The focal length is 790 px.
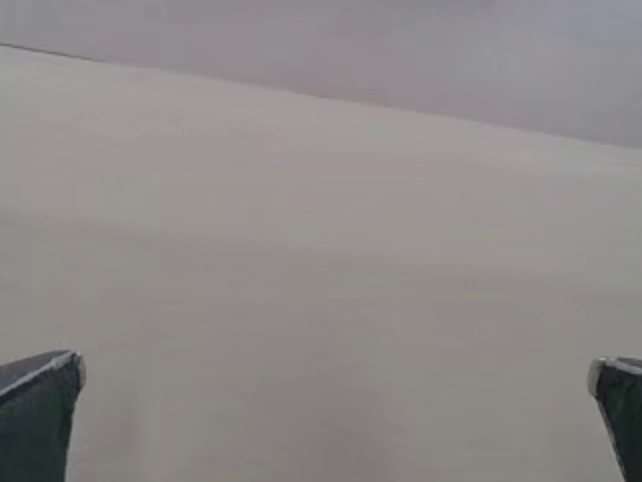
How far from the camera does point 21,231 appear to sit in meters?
0.14

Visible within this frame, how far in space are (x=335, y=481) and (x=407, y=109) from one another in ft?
0.35

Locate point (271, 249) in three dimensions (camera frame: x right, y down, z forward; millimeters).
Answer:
(-9, 2, 148)

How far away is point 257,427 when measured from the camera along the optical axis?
0.12 m

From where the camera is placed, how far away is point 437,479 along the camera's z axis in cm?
11.8

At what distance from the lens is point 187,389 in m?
0.12

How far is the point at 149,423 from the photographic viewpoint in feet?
0.37

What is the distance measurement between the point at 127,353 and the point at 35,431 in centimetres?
4.3

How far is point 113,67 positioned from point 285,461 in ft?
0.34

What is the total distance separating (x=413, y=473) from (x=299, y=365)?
0.03 m

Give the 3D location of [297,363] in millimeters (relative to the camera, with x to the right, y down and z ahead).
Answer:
(-4, 20, 130)

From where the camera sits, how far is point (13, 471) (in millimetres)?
71

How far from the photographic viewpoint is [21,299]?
0.405ft

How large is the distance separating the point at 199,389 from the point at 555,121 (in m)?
0.13

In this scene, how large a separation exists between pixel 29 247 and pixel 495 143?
0.377 feet

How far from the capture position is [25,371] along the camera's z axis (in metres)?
0.08

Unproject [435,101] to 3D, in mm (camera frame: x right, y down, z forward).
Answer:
(29, -35, 204)

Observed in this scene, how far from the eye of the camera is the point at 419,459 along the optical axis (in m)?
0.12
